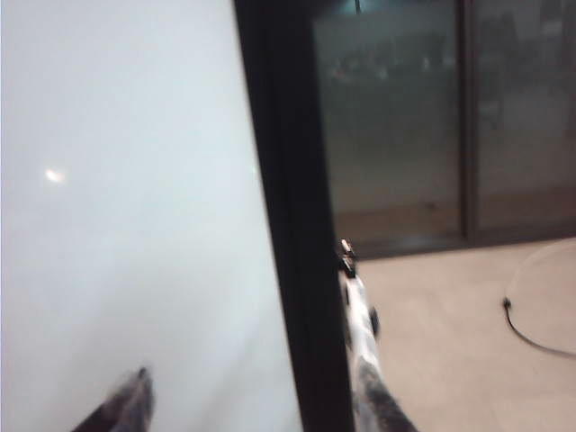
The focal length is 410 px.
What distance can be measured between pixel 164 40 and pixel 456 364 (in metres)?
1.448

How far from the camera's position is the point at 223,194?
0.761 feet

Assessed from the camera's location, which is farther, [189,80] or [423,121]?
[423,121]

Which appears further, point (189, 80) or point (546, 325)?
point (546, 325)

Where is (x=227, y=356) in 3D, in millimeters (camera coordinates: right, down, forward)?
(-44, 94, 271)

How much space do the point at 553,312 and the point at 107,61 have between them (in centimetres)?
182.1

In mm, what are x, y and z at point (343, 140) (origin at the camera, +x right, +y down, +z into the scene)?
(236, -347, 1924)

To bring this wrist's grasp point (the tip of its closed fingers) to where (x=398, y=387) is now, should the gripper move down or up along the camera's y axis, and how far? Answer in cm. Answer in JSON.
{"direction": "down", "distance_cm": 51.6}

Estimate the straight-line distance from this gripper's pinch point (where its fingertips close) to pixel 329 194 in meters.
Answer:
0.133

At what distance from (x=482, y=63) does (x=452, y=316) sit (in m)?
1.102

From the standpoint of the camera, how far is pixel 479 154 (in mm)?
1959

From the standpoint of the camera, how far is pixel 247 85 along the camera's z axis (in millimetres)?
210

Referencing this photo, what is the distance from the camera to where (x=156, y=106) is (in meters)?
0.217

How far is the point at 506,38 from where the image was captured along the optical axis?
177.6cm

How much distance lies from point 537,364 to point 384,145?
1.076 m

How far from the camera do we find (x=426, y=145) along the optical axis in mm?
1939

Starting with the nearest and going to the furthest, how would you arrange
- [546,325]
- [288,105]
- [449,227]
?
[288,105], [546,325], [449,227]

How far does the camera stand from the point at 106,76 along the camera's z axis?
20.9 cm

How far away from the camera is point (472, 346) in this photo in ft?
4.750

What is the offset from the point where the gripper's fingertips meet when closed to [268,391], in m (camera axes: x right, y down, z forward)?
(-0.008, 0.084, 0.184)

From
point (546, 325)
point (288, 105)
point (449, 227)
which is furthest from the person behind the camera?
point (449, 227)

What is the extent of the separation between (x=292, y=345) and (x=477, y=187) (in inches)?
78.36

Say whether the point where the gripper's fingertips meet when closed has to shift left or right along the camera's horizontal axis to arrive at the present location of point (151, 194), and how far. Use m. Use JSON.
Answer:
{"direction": "left", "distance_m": 0.071}

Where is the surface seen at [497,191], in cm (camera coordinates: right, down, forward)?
(100.7, -11.6, 203.0)

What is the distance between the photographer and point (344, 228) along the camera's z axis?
2096mm

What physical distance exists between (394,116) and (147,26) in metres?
1.803
